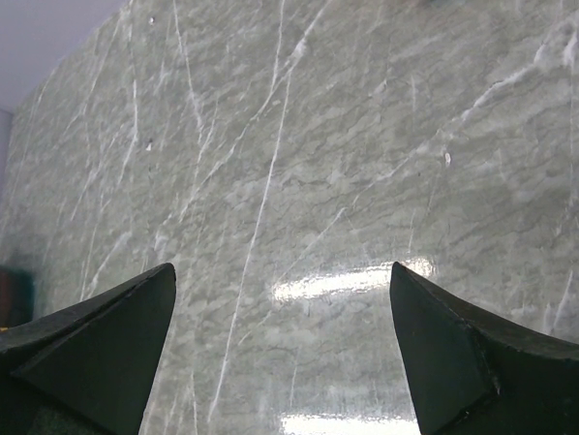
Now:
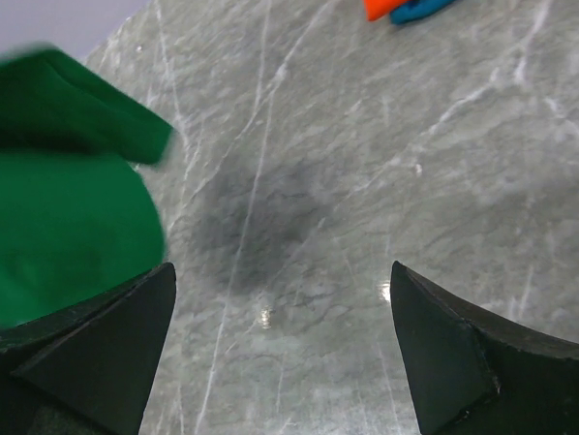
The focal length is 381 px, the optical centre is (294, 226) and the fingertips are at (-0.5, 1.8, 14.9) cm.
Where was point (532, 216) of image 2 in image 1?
[574, 216]
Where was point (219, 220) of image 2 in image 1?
[233, 205]
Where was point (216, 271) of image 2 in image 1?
[229, 259]
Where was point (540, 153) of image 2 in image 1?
out of view
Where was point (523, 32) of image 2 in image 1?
[576, 4]
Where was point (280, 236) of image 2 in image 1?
[297, 225]
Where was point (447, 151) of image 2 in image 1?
[481, 140]
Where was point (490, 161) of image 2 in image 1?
[529, 152]
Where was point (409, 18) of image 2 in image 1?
out of view
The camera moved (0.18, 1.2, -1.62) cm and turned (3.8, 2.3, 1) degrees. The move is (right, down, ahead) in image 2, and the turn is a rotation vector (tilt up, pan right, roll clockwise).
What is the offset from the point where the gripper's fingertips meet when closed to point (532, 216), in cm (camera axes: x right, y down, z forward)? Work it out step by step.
Match in image 1: (574, 216)
Lens distortion: small
Without the rotation = (574, 216) rotated by (-3.8, -2.3, -1) degrees = (551, 237)
Shift in y = 237 − 216 = 21 px
Pixels from centre = 237 − 226 = 11 px
Depth = (focal length × move down − pixels from centre × move ahead) / shift = (381 × 1.2 − 11 × (-1.62)) / 21 = (457.2 − (-17.82)) / 21 = 475.02 / 21 = 22.6 cm
Right of the camera = (x − centre x) × depth / focal length = (532 − 294) × 22.6 / 381 = 14.1 cm
Down from the camera = (y − centre y) × depth / focal length = (216 − 226) × 22.6 / 381 = -0.6 cm
Offset = (right, down, depth) − fingertips = (14.1, -0.6, 22.6) − (-0.5, 1.8, 14.9) = (14.6, -2.4, 7.7) cm
Is that point where the fingertips would close? no
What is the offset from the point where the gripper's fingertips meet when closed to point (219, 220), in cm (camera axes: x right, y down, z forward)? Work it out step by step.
Match in image 1: (233, 205)
Lens distortion: small, but the parallax is too slight for a reliable depth
Depth ≈ 38.4 cm
Right of the camera = (x − centre x) × depth / focal length = (219 − 294) × 38.4 / 381 = -7.6 cm
Down from the camera = (y − centre y) × depth / focal length = (220 − 226) × 38.4 / 381 = -0.6 cm
Offset = (right, down, depth) − fingertips = (-7.6, -0.6, 38.4) − (-0.5, 1.8, 14.9) = (-7.1, -2.4, 23.5) cm
Is that point where the fingertips would close? no
